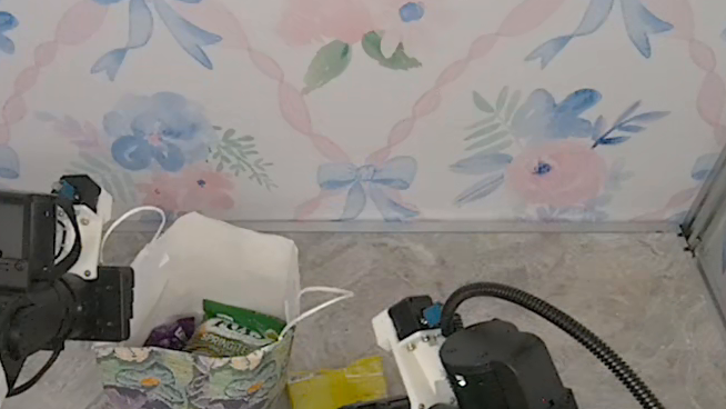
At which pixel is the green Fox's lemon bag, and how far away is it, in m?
(223, 326), 0.962 m
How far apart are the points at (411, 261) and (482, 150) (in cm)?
18.4
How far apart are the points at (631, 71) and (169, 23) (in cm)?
59.3
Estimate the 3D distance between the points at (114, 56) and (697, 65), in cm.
74.6
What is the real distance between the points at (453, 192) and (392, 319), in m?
0.600
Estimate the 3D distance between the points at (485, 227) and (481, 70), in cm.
26.0
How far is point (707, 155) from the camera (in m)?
1.170
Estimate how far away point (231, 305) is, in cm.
98.0
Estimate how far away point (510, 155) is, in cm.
118.0
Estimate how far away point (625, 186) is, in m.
1.220
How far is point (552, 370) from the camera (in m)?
0.557
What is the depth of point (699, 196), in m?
1.224
